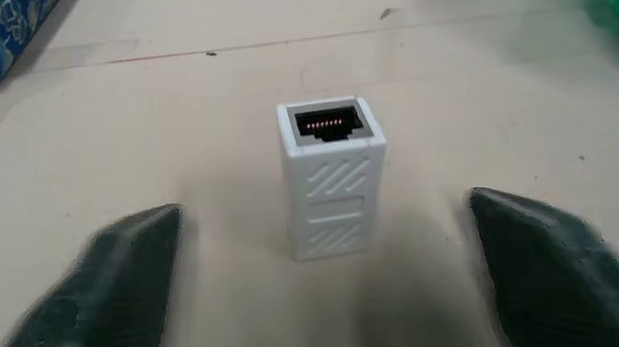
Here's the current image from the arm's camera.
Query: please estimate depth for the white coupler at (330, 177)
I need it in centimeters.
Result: 9.0 centimeters.
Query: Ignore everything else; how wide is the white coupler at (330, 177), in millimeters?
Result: 20 millimeters.
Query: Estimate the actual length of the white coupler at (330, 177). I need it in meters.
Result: 0.036 meters.
